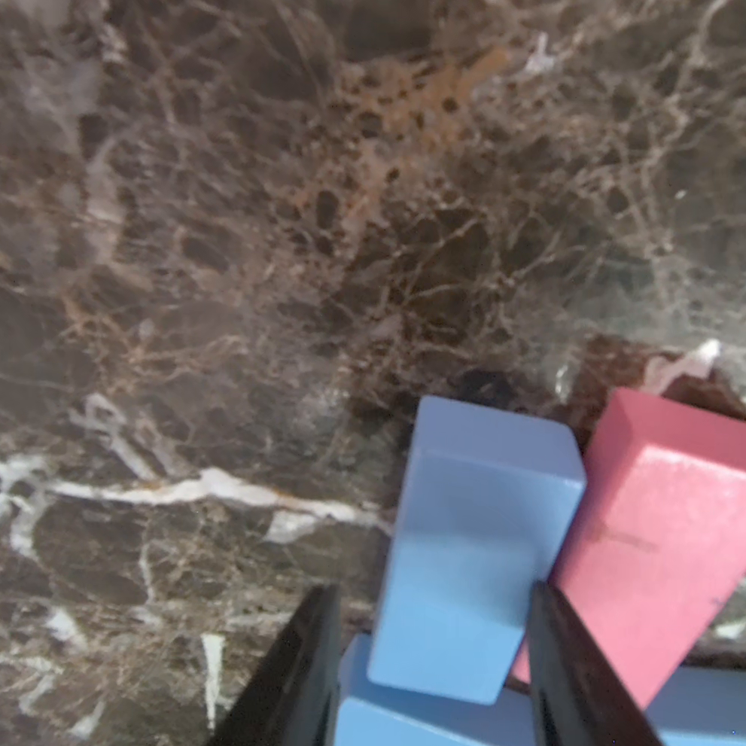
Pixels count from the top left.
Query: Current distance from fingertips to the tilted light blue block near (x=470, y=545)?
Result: 0.017 m
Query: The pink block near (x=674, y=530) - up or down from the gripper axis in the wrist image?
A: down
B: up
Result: B
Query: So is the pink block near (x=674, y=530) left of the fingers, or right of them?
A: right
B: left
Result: A
